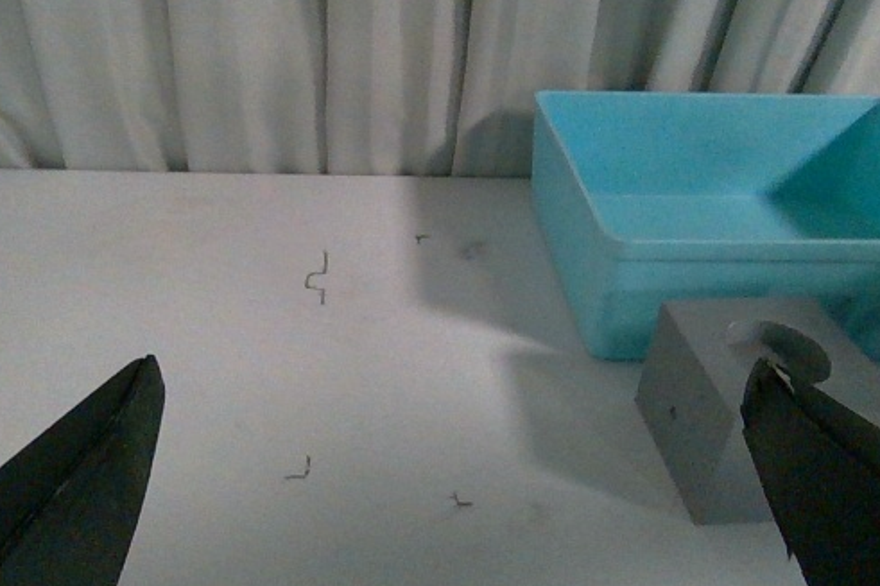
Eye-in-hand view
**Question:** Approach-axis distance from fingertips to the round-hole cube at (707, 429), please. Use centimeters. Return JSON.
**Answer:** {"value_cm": 17.8}

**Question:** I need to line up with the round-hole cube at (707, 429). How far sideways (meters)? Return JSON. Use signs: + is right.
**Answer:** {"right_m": 0.159}

